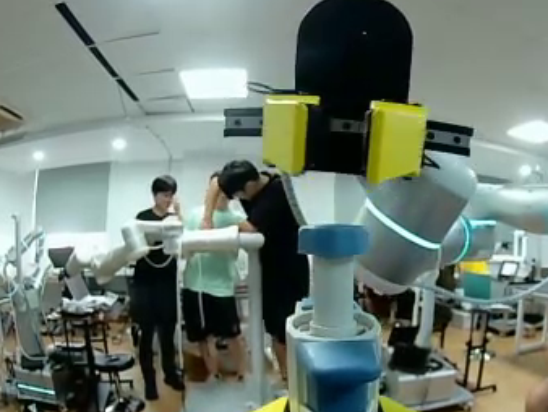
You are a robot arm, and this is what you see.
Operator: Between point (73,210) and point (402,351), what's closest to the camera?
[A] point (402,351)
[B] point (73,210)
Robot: A
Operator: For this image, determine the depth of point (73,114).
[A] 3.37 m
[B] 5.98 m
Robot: A
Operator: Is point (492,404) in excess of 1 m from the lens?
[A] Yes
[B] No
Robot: A
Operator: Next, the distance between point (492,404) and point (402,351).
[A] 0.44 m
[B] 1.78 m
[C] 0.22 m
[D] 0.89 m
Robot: D
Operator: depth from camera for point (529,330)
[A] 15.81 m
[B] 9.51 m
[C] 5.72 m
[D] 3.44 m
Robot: D
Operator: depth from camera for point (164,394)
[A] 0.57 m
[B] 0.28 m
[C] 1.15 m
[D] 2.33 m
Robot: D
